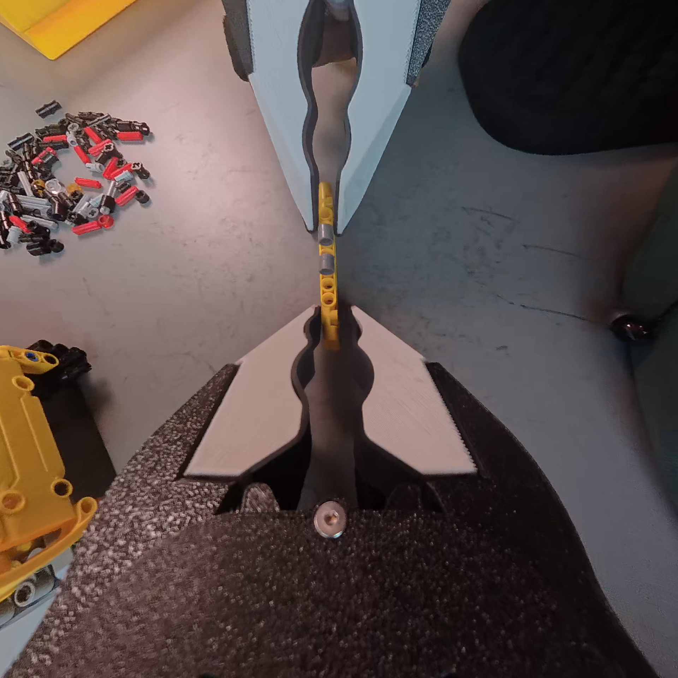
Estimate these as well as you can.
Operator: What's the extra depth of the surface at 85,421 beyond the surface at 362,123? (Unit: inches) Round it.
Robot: 1
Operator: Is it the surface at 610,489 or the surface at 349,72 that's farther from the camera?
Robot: surface at 349,72
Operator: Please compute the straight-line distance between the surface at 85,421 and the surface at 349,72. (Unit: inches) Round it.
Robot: 11
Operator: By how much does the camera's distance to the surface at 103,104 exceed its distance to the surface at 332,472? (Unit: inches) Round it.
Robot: 3
